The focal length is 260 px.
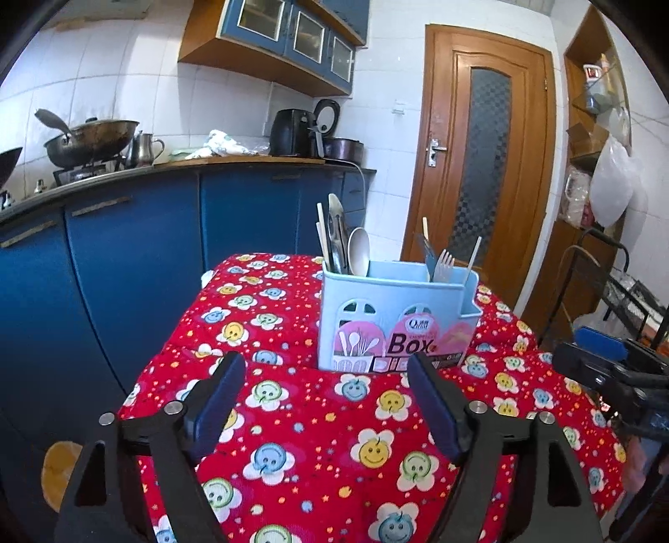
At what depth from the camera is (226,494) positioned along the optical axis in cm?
13.4

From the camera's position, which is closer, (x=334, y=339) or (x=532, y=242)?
(x=334, y=339)

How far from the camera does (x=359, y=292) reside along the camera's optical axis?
23.9 centimetres

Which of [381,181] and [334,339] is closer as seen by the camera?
[334,339]

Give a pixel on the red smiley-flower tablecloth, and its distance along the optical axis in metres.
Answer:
(318, 451), 0.182 metres

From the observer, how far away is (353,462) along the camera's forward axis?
174mm

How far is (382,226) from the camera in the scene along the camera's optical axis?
5.508 feet

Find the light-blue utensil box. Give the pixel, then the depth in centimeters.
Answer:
(397, 318), 24.9 centimeters

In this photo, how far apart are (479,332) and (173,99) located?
4.401ft

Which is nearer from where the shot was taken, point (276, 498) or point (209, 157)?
point (276, 498)

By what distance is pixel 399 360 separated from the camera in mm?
270

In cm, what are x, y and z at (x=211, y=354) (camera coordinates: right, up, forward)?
(-13.8, -8.0, 27.5)

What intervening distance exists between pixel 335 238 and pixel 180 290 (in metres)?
0.582

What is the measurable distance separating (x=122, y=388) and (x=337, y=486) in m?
0.708

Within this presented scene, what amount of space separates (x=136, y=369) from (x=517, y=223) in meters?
1.908

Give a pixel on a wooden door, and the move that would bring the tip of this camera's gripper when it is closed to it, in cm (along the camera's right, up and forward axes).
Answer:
[485, 163], offset (92.3, 75.6, 105.9)

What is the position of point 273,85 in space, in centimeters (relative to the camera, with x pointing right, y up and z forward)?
(-33.0, 120.6, 117.6)

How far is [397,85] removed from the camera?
4.075 feet

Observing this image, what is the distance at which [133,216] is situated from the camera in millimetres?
458

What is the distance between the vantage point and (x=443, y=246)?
1.501 metres
